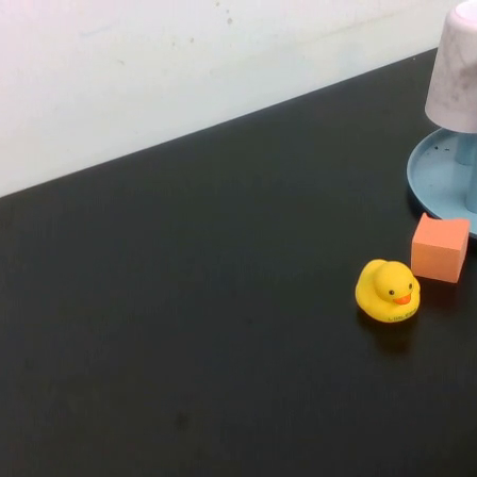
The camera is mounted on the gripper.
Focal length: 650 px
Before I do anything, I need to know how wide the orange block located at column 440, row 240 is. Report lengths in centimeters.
Approximately 3.9 cm

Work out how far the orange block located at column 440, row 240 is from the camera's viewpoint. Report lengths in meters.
Approximately 0.489 m

